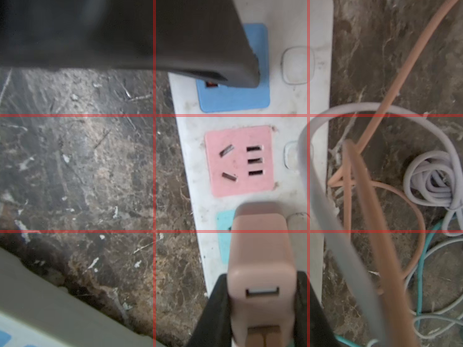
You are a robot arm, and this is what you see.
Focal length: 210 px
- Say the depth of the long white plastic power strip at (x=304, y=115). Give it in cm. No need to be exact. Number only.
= 11
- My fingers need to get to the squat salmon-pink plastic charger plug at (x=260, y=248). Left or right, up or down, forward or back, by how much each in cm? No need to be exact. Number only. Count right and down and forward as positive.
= 0, -2, 0
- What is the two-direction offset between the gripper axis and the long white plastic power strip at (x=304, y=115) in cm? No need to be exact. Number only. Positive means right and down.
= 2, -6
